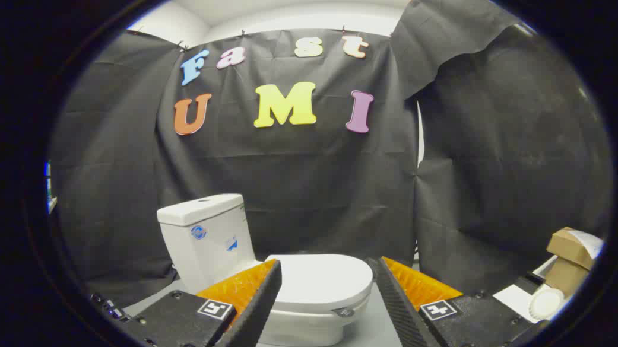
Is distance camera to the spot at pixel <253, 225> smaller than 50 cm? Answer: no
depth of the spot at pixel <238, 199>
No need to be exact. Answer: 71 cm
Which of these is closer to the viewer: the spot at pixel <269, 203> or the spot at pixel <240, 226>? Answer: the spot at pixel <240, 226>
What is the direct line distance between the spot at pixel <390, 154> and the spot at pixel <344, 76>? No need to be exact. Answer: 68 cm
How far is the spot at pixel <344, 76> from me, looking through this camera? No need to be exact. Answer: 112 cm
